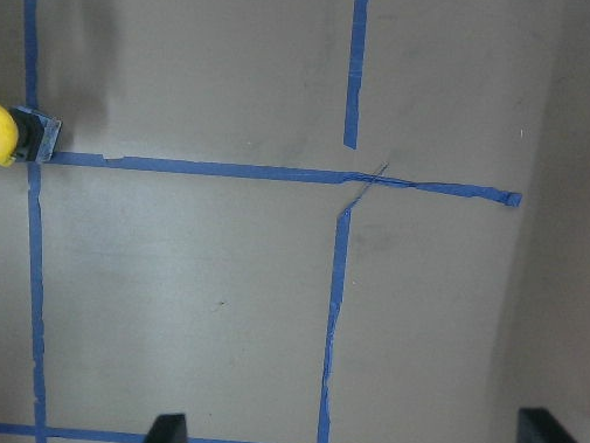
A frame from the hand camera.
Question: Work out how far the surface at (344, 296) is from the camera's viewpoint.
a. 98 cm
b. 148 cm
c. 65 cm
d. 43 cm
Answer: d

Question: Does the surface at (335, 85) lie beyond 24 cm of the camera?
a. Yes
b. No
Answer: a

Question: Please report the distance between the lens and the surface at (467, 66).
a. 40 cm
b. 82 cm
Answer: a

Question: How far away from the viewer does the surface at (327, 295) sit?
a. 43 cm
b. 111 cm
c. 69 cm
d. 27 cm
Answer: a

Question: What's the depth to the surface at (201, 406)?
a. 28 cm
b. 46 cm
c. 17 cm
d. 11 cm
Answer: b

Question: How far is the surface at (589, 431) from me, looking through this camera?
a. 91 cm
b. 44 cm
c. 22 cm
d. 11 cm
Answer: b

